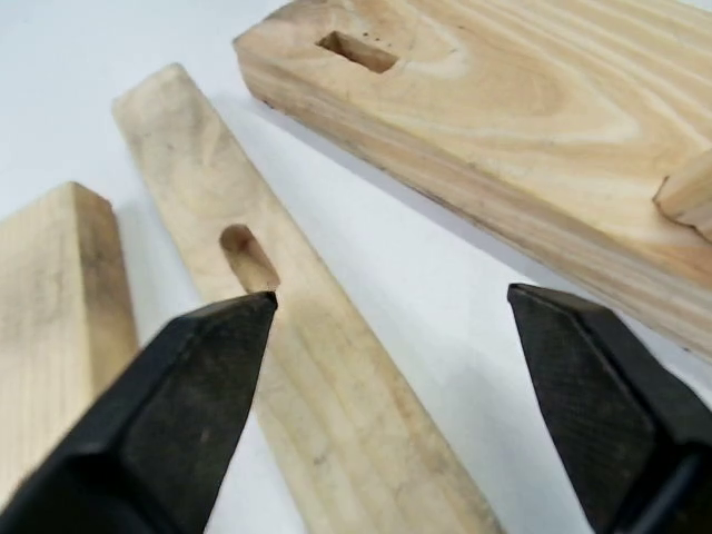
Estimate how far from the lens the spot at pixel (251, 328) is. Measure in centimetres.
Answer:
About 8.5 cm
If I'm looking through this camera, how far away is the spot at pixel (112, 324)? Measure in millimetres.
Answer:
About 120 mm
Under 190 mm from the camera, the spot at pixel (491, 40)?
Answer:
Yes
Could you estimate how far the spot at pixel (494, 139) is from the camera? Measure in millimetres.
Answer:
About 122 mm
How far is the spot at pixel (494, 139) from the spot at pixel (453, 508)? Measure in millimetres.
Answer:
About 117 mm
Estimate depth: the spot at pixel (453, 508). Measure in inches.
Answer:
About 3.3 in
